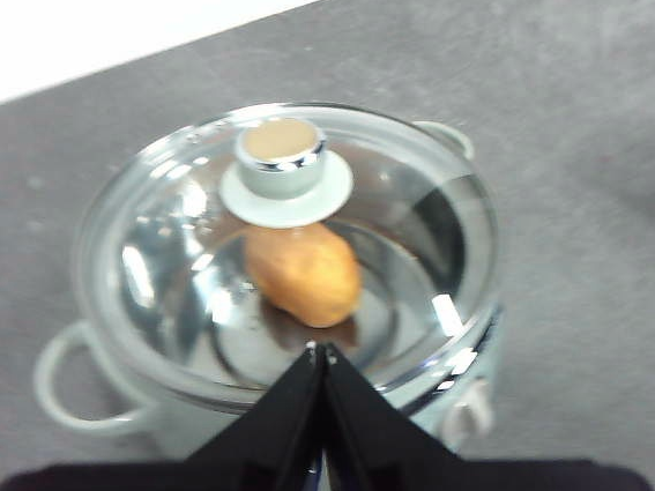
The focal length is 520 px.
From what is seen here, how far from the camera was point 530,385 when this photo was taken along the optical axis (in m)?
0.371

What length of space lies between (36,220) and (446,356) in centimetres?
45.6

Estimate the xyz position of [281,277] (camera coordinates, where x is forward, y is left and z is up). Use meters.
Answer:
(0.334, 0.030, -0.021)

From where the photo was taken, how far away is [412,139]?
36.1cm

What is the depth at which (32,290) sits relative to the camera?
0.463m

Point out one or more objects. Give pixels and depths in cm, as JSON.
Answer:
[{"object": "orange-brown potato", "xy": [303, 274], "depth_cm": 33.0}]

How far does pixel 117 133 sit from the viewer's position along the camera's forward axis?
627mm

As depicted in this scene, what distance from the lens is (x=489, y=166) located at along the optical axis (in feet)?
1.759

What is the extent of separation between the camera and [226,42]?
759 mm

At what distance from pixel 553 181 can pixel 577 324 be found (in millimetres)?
168

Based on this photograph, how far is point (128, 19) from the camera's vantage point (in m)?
0.717

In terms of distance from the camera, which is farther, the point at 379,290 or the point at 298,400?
the point at 379,290

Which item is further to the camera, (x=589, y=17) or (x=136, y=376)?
(x=589, y=17)

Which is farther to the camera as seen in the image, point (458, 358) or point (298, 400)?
point (458, 358)

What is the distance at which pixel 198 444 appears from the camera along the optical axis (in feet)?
0.847

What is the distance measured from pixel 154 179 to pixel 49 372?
0.139 m

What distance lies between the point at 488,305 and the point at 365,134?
0.159 meters

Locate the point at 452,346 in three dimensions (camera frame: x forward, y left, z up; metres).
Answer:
(0.252, -0.060, -0.048)
